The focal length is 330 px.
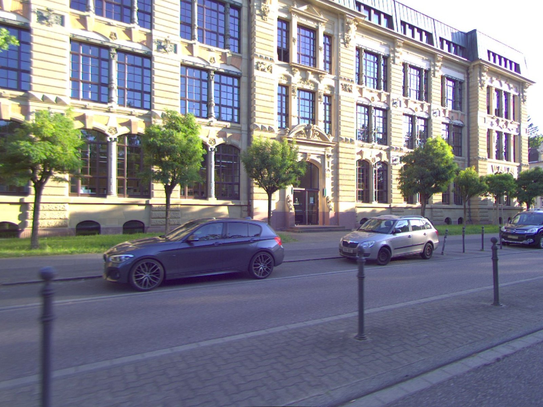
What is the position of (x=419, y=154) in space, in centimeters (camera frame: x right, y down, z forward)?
(971, -310, 2147)

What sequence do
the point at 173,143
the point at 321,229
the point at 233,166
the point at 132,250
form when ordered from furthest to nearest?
1. the point at 233,166
2. the point at 321,229
3. the point at 173,143
4. the point at 132,250

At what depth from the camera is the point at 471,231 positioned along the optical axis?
73.5 ft

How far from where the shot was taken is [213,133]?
21.5 meters

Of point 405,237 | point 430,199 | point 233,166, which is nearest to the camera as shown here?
point 405,237

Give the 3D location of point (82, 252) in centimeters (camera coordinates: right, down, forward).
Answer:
(-633, 159, 1147)

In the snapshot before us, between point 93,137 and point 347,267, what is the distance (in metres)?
18.7

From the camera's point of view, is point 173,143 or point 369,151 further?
point 369,151

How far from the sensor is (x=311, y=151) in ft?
80.9

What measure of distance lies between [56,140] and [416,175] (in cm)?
1929

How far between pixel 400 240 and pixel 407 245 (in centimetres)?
51

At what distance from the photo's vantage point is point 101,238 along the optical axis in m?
13.8

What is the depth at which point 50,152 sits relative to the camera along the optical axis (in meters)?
11.9

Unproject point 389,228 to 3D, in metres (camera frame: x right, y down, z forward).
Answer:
(3.89, 0.78, 10.87)

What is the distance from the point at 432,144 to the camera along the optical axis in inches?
825

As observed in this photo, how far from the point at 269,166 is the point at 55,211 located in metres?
11.0

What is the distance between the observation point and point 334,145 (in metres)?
25.7

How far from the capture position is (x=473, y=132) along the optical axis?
34.2m

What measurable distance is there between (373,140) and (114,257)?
25.1 meters

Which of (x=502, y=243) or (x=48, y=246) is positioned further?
(x=502, y=243)

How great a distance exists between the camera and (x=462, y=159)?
34570 millimetres

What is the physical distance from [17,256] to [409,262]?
12.1m
